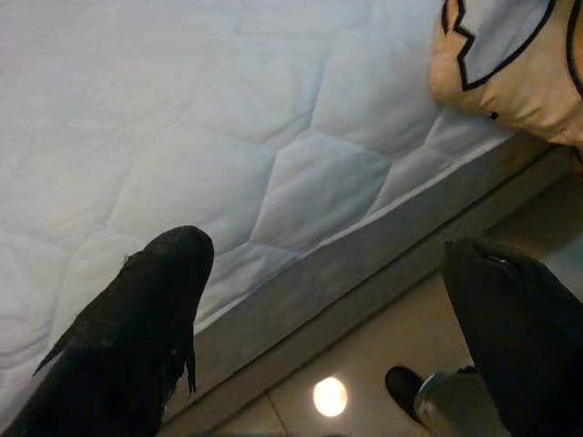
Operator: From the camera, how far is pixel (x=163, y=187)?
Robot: About 30.7 centimetres from the camera.
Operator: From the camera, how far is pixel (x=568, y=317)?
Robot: About 6.4 centimetres from the camera.
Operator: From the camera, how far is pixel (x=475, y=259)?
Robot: About 8.6 centimetres from the camera.
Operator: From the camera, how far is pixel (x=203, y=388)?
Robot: About 47.7 centimetres from the camera.
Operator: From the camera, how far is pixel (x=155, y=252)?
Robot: About 8.1 centimetres from the camera.
